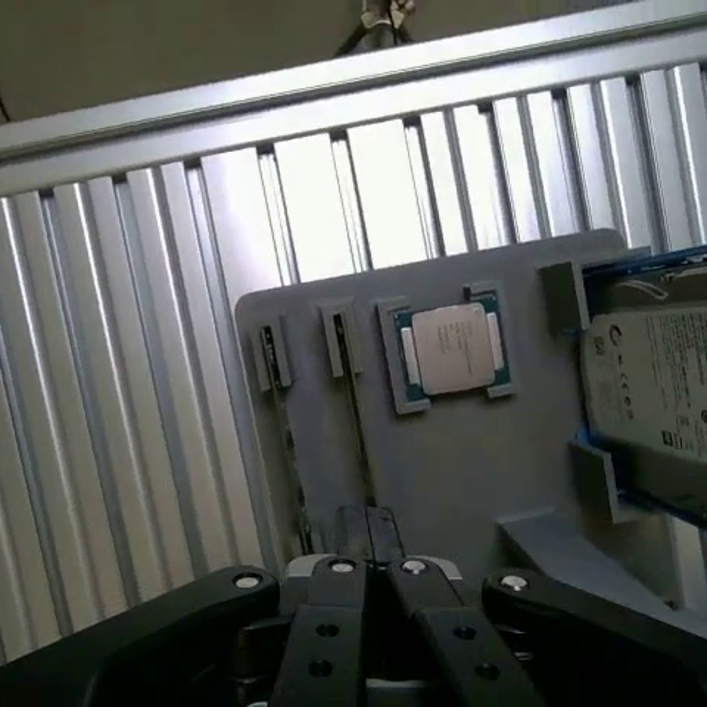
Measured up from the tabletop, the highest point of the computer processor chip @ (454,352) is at 22 mm.
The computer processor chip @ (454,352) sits 291 mm from the camera.
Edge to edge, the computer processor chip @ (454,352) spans 38 mm.
